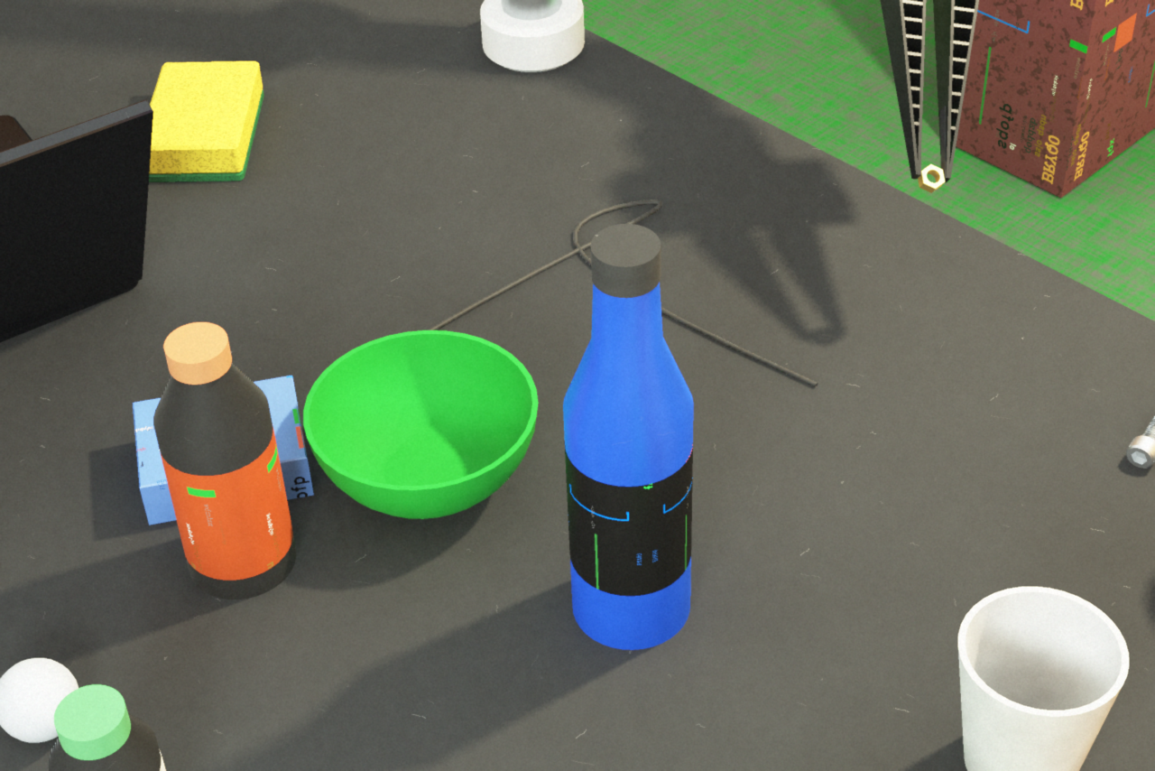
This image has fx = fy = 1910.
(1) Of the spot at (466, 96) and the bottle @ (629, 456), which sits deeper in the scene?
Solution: The spot at (466, 96)
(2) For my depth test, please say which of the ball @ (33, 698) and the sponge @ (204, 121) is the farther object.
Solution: The sponge
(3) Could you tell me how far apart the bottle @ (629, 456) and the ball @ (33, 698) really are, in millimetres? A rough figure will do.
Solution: 302 millimeters
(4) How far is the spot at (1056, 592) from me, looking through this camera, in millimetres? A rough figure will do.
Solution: 863 millimeters
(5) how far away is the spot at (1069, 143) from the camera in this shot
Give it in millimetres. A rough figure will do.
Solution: 2206 millimeters
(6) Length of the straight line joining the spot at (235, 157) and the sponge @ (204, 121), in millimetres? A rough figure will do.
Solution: 38 millimeters
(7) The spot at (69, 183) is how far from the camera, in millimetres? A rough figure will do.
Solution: 1015 millimeters
